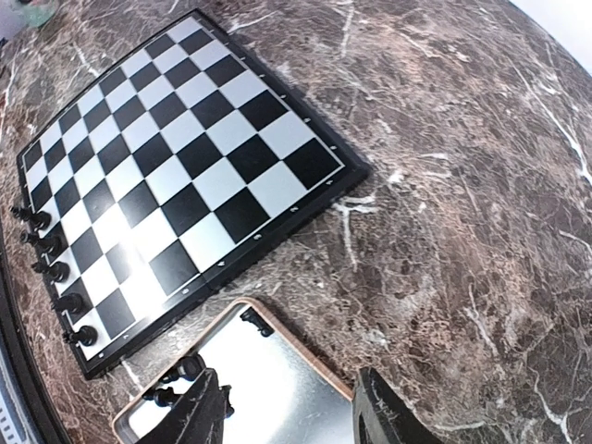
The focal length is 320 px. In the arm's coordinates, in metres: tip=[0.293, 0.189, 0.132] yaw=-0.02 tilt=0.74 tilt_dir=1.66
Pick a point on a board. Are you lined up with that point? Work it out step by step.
Board: pixel (188, 162)
Where the gripper would land if lowered vertically: (305, 348)
Offset right in the picture ≈ -0.091 m
Offset up in the picture ≈ 0.138 m
Picture right, in the arm's axes = (cos(yaw), sin(yaw)) = (cos(-0.02), sin(-0.02)) = (1.000, -0.020)
Picture up, in the arm's axes = (-sin(yaw), cos(yaw)) = (0.020, 1.000)
Move = offset right × picture right + offset up × picture up = -0.091 × (1.000, -0.020) + 0.138 × (0.020, 1.000) = (-0.088, 0.140) m
Goal = tip + move = (0.293, 0.189) + (-0.088, 0.140) = (0.205, 0.329) m
Distance to move = √((-0.088)² + 0.140²) = 0.165 m
Lined up (within 0.02 m)? 0.165 ≥ 0.02, so no
